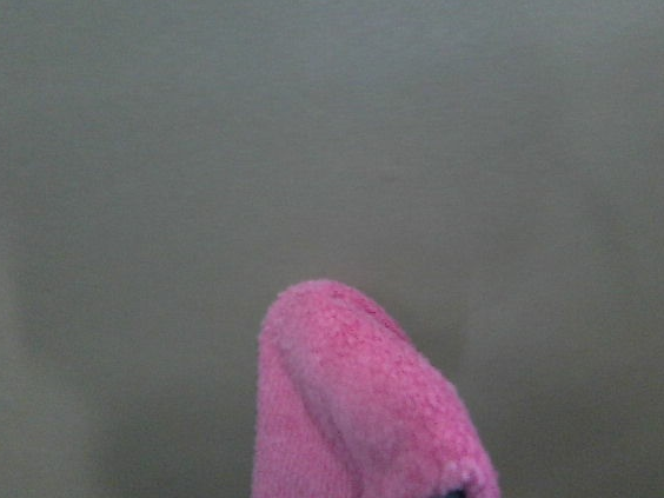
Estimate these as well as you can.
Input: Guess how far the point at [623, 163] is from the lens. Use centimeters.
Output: 15.8 cm
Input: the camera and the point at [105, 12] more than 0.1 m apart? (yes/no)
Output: yes
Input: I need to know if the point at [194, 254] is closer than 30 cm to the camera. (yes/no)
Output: yes
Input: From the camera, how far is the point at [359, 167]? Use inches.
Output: 6.2 in
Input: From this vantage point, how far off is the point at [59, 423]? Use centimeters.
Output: 17.2 cm
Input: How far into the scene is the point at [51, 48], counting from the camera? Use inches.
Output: 5.9 in
